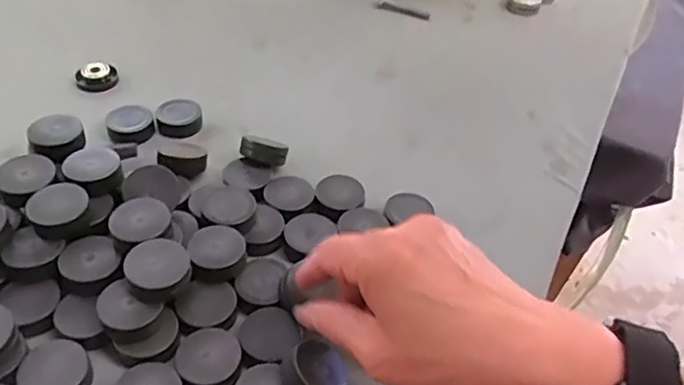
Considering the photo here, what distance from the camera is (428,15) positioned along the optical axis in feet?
2.014

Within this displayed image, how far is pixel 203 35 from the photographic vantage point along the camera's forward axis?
564 millimetres

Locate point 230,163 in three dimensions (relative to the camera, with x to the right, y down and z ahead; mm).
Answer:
(-76, -20, 416)

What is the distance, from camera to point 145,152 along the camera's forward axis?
415 millimetres

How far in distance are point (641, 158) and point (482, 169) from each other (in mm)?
466

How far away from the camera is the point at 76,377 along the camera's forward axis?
0.299 metres

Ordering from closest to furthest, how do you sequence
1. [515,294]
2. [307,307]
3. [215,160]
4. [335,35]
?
[515,294], [307,307], [215,160], [335,35]

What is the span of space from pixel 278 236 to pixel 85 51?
0.271m

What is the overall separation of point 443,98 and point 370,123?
0.077m

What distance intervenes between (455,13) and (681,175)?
1.306 metres

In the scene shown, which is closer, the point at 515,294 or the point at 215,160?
the point at 515,294

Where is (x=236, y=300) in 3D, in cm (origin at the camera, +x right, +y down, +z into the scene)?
(-5.8, 6.0, 33.6)

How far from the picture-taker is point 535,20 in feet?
2.047

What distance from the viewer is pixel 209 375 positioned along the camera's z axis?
0.998 feet

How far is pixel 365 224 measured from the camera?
390 millimetres

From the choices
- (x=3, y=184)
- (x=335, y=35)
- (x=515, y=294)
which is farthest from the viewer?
(x=335, y=35)

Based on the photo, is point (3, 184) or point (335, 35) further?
point (335, 35)

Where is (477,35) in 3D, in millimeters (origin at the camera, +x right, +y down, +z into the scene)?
(137, -159, 611)

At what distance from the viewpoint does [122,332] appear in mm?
308

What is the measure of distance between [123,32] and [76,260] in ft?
0.925

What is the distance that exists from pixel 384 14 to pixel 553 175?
0.252 meters

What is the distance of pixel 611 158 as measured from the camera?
33.13 inches

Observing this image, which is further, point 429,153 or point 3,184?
point 429,153
